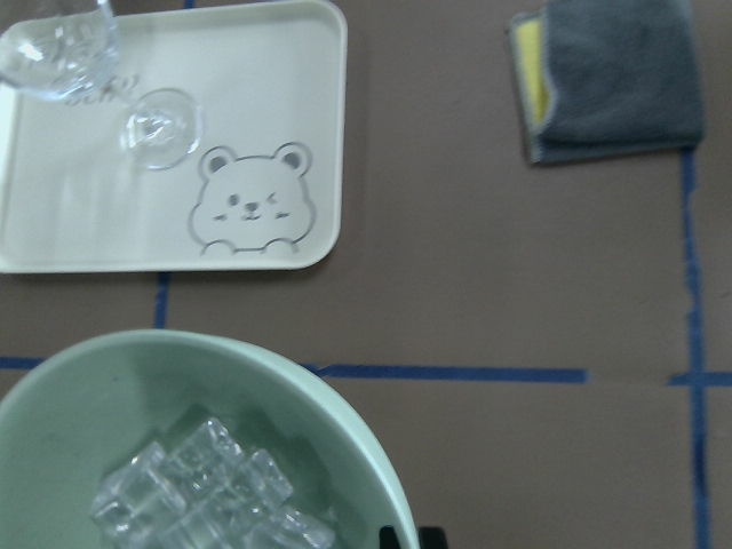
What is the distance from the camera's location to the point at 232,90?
17.57 inches

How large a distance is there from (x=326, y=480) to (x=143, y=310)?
284 mm

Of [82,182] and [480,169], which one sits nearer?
[480,169]

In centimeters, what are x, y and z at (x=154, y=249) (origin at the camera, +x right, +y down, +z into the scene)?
(-17.3, -1.9, 43.1)

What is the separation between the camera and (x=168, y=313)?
422 millimetres

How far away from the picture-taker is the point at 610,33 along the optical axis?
40.1cm

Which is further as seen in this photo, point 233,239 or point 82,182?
point 82,182

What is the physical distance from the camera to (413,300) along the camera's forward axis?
0.398 metres

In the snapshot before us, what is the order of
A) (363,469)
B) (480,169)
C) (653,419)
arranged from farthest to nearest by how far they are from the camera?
1. (480,169)
2. (653,419)
3. (363,469)

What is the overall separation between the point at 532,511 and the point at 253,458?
0.782 ft

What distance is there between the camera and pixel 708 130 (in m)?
0.389

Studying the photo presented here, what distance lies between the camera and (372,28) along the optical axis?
1.444ft

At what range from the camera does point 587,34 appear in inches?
15.86

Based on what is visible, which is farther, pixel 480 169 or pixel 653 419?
pixel 480 169

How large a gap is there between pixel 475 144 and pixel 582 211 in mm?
95

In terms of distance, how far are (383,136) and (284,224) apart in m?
0.106

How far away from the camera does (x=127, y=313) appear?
427 millimetres

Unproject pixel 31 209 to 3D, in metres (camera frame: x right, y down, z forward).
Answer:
(-0.289, -0.054, 0.453)

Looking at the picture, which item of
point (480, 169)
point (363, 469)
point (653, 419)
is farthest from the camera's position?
point (480, 169)

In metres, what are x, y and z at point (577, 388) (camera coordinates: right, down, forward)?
(0.147, 0.081, 0.372)

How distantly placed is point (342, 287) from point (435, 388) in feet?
0.335

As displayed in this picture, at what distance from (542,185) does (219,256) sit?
25.7cm

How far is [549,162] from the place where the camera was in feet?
1.313
